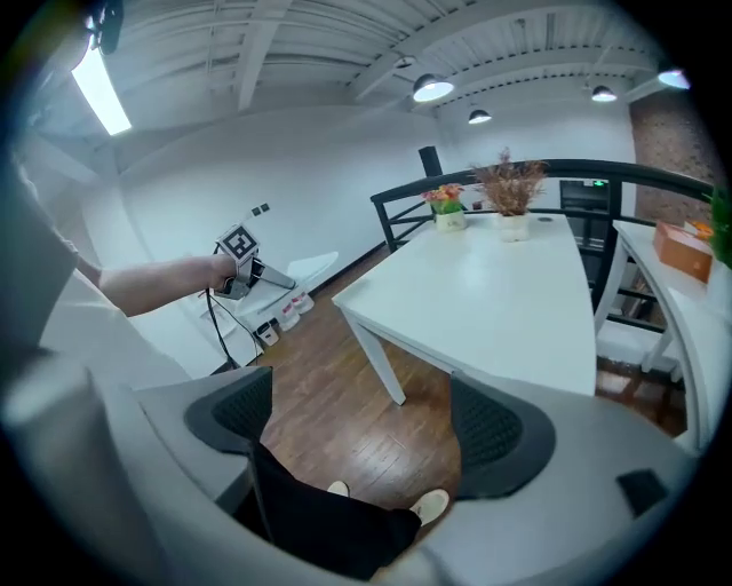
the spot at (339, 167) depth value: 2.43 metres
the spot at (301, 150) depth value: 2.03 metres
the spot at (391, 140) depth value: 2.92 metres
